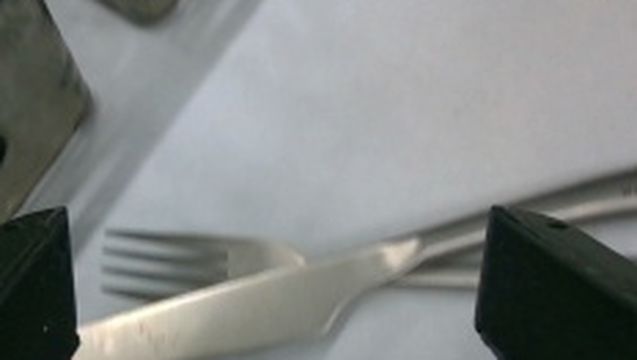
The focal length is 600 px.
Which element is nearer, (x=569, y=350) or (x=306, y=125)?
(x=569, y=350)

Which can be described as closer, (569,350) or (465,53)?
(569,350)

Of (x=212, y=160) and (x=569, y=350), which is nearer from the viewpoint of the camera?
(x=569, y=350)

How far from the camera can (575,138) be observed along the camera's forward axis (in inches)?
8.29

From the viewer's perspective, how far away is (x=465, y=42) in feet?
0.715

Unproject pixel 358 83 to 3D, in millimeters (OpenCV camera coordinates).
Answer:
(13, -33, 209)

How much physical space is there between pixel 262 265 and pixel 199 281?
0.020 m

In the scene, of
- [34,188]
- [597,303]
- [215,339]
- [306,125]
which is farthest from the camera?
[306,125]

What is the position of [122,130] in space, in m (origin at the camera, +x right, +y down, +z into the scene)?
(-0.066, -0.017, 0.194)

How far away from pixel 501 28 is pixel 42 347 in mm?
191

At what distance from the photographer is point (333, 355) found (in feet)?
0.589

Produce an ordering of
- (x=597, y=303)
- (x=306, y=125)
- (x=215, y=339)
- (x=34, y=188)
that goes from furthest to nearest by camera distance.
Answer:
1. (x=306, y=125)
2. (x=34, y=188)
3. (x=215, y=339)
4. (x=597, y=303)

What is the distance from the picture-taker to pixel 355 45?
0.213 m

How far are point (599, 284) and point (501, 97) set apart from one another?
0.465 feet

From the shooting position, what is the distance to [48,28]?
0.482ft

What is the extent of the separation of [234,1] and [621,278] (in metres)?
0.169

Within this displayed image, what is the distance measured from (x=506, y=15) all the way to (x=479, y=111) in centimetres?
3.9

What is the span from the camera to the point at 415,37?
217 millimetres

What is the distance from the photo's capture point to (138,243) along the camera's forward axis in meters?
0.183

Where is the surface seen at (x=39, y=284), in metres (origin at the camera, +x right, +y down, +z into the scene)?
(-0.039, 0.014, 0.078)

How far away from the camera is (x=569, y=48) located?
22.1 cm

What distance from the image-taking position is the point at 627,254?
199 millimetres

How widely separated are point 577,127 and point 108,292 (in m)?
0.162
